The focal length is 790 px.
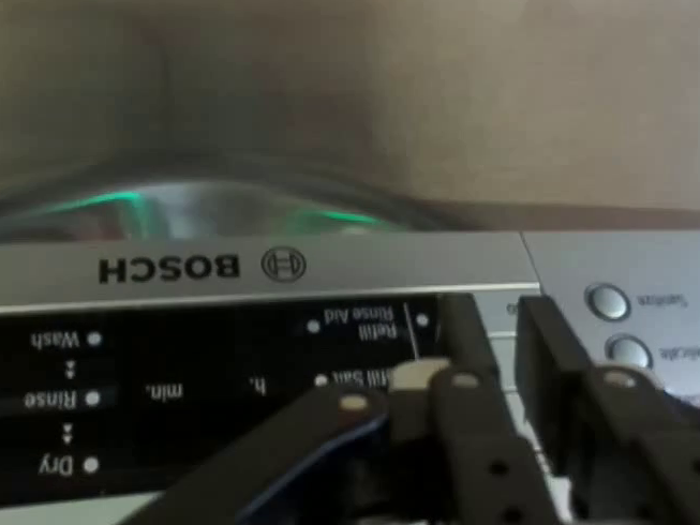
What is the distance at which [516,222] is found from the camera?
24.5 centimetres

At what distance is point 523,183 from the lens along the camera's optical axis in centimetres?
25.8

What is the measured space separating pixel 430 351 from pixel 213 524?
10.9cm

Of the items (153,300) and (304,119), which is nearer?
(153,300)

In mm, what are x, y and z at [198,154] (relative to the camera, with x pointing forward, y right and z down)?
(244, -47, -34)

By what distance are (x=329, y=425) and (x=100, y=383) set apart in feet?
0.28

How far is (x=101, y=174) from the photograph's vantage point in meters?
0.23

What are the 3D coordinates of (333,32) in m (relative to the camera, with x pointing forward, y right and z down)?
(0.302, -0.006, -0.089)

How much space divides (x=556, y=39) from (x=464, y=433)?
9.99 inches

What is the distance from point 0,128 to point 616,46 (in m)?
0.24

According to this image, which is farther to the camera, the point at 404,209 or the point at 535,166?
the point at 535,166

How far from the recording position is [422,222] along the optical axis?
23.9cm

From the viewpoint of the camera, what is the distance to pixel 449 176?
0.836ft

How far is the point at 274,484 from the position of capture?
0.332ft

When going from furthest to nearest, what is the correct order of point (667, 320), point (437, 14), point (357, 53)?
point (437, 14), point (357, 53), point (667, 320)

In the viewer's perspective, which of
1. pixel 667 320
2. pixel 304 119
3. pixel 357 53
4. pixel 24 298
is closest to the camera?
pixel 24 298

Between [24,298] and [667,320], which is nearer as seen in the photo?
[24,298]

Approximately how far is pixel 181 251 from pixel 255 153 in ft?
0.19

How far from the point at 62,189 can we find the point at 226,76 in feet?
0.25

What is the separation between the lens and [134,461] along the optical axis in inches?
6.71

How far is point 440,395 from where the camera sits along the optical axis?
124 mm

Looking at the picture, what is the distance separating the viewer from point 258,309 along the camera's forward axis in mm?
196

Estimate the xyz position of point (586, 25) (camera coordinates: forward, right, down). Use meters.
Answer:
(0.334, 0.102, -0.102)
